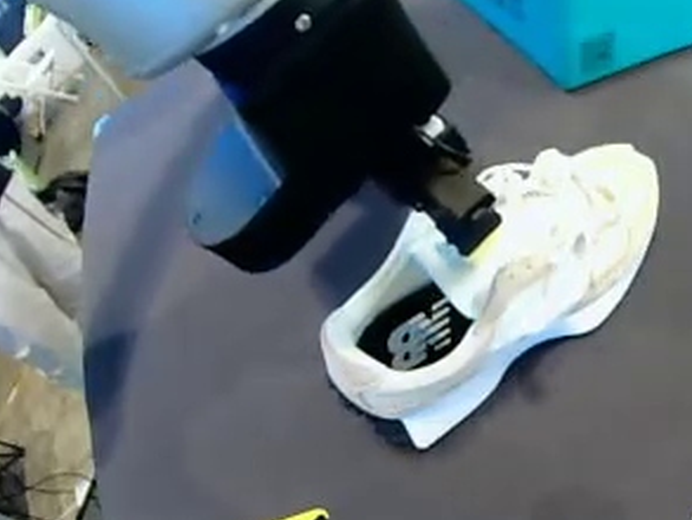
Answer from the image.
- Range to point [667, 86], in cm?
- It's 41.8 centimeters away.
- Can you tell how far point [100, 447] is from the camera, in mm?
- Close to 496 millimeters.
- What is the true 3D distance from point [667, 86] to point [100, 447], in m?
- Estimated: 0.728 meters.
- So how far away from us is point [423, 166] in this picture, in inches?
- That's 7.5 inches.
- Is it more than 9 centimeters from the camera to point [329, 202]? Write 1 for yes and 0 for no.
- 1
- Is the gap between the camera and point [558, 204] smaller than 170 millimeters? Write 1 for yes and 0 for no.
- 0
